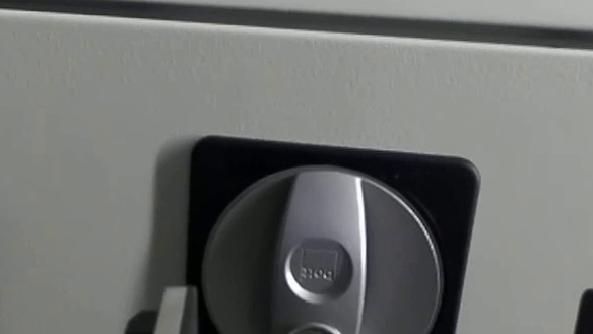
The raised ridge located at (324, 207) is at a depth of 0.22 m.
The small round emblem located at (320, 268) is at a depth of 0.22 m.
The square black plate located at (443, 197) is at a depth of 0.22 m.
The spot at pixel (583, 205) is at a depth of 0.23 m.
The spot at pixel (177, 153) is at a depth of 0.23 m.
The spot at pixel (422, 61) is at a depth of 0.23 m.
